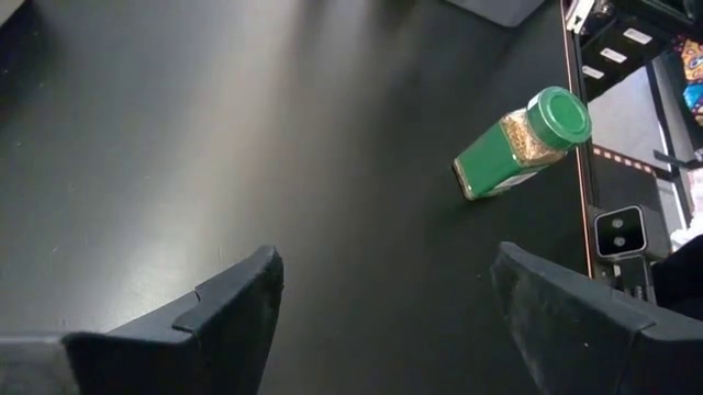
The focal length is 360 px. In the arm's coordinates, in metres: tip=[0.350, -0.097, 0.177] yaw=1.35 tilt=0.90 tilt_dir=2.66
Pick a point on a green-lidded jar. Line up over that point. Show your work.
Green-lidded jar: pixel (522, 143)
Where the gripper would land: (297, 337)
Offset right in the image ~ 0.135 m
Offset up in the image ~ 0.125 m
Image right, in the arm's axes = (cos(yaw), sin(yaw)) = (cos(1.35), sin(1.35)) = (0.219, 0.976)
Image up, in the arm's axes = (-sin(yaw), cos(yaw)) = (-0.976, 0.219)
Move = offset right * image right + offset up * image up = 0.135 * (0.219, 0.976) + 0.125 * (-0.976, 0.219) = (-0.092, 0.159) m
Goal = tip + move = (0.350, -0.097) + (-0.092, 0.159) = (0.258, 0.062) m
Length of the move = sqrt((-0.092)**2 + 0.159**2) = 0.184 m
Lined up before the move (within 0.02 m)? 0.184 >= 0.02, so no
